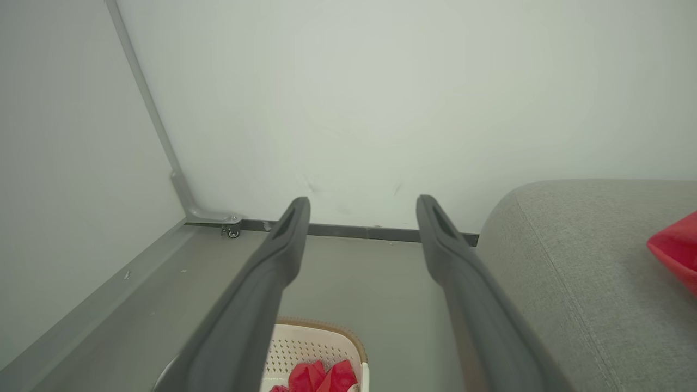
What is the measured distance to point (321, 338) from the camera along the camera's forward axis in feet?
1.627

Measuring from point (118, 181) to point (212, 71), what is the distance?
0.400 metres

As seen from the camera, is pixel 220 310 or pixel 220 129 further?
pixel 220 129

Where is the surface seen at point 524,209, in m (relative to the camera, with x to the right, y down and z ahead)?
(0.259, -0.011, 0.403)

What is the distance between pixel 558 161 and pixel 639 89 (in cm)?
19.3

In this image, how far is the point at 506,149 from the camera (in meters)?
0.642

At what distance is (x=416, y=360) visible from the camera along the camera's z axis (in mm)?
570

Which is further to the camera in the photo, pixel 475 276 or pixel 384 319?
pixel 384 319

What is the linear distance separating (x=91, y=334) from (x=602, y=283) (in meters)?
1.037

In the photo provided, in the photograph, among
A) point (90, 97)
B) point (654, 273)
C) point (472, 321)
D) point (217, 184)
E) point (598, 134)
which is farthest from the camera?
point (217, 184)

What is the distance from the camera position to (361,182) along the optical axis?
0.785 m

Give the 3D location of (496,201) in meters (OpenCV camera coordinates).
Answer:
(0.389, -0.041, 0.719)

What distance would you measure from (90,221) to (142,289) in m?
0.245

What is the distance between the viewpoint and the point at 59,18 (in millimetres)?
570

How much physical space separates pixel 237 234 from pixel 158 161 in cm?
33.5

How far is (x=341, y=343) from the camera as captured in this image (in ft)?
1.589

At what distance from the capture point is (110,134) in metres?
0.708

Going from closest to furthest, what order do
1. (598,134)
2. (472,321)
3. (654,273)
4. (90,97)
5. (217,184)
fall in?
(472,321) → (654,273) → (598,134) → (90,97) → (217,184)

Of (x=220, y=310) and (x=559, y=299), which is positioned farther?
(x=559, y=299)

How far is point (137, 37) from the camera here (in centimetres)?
70.9

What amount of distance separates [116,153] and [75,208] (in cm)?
18.4

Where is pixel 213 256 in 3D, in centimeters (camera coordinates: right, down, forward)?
(-45.8, 13.2, 89.4)

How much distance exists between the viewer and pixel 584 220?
1.083ft
